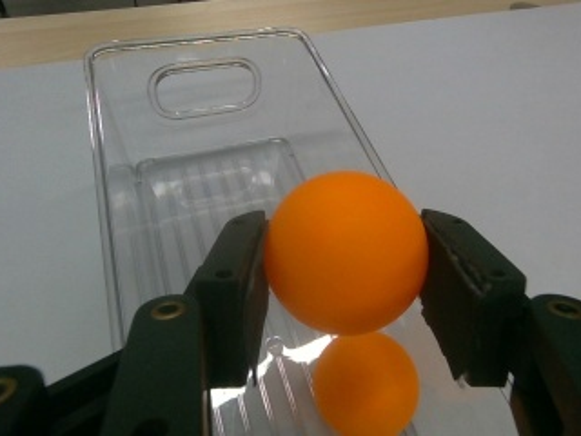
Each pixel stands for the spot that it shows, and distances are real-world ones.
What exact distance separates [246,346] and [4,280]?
171 mm

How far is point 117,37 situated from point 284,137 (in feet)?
0.602

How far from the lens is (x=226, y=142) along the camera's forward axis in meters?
0.245

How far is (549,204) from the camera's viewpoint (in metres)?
0.241

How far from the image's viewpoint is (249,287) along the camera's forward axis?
0.249 ft

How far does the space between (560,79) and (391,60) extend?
144mm

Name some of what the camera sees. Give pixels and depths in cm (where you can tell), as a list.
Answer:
- clear tray (115,226)
- orange ball (344,251): 7.0 cm
- clear bin (220,137)

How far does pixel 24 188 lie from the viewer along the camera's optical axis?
0.713 ft

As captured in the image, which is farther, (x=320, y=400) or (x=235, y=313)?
(x=320, y=400)

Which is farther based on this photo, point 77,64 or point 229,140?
point 77,64

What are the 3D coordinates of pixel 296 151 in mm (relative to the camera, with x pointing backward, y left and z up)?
(-248, -4, 42)

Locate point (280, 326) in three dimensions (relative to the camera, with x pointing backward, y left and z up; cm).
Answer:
(-18.7, 0.5, -5.1)

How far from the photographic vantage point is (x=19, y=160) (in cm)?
22.7

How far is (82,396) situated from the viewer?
64 mm

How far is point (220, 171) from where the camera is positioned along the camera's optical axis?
0.233 m

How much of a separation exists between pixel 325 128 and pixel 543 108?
175 millimetres

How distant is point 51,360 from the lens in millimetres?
172
